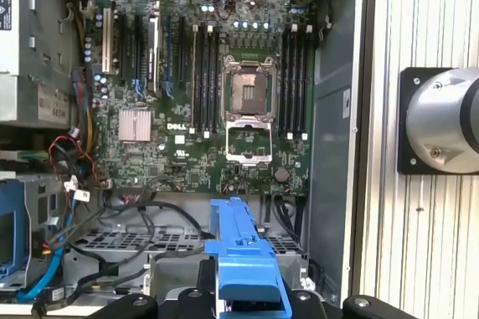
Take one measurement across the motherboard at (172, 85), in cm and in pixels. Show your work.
Actual span: about 30.7 cm
Edge pixels: (92, 84), (312, 87)
Span in the image = sqrt((312 - 92)^2 + (87 - 84)^2) = 220 px
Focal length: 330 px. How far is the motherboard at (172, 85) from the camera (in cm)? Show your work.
Distance = focal length * actual span / span in the image = 330 * 30.7 / 220 = 46.0 cm
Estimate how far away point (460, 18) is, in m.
0.492
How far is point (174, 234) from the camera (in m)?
0.482
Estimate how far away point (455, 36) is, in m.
0.494
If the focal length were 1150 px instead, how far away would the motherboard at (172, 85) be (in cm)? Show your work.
Distance = focal length * actual span / span in the image = 1150 * 30.7 / 220 = 160.5 cm
